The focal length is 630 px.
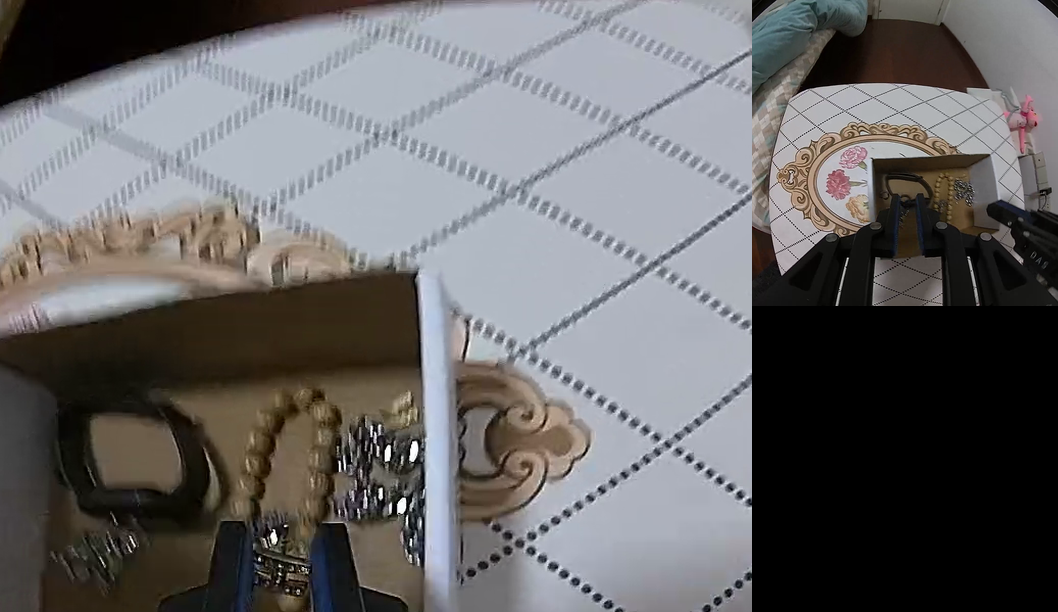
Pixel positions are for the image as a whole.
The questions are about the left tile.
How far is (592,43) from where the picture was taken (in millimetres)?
274

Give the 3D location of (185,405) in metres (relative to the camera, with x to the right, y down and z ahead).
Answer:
(-0.075, 0.039, 0.238)

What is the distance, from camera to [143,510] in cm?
19.5

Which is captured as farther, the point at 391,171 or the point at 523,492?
the point at 391,171

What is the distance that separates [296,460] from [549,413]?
3.64 inches

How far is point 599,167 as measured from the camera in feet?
0.813

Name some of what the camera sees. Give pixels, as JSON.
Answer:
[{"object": "silver chain", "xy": [383, 469]}, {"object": "bead bracelet", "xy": [285, 423]}, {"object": "black band", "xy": [132, 464]}]

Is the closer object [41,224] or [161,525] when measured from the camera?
[161,525]

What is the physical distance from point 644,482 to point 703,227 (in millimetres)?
104

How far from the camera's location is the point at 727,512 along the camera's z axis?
187 millimetres

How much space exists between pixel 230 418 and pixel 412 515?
80mm

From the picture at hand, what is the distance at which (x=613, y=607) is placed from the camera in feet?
0.603

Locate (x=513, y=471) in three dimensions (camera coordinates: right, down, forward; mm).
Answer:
(48, 55, 209)

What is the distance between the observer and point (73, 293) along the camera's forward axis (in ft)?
0.910

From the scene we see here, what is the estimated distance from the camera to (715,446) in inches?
7.75

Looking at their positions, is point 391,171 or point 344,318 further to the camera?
point 391,171

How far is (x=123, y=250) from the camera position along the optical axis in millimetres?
279

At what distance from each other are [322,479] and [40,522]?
0.410 feet
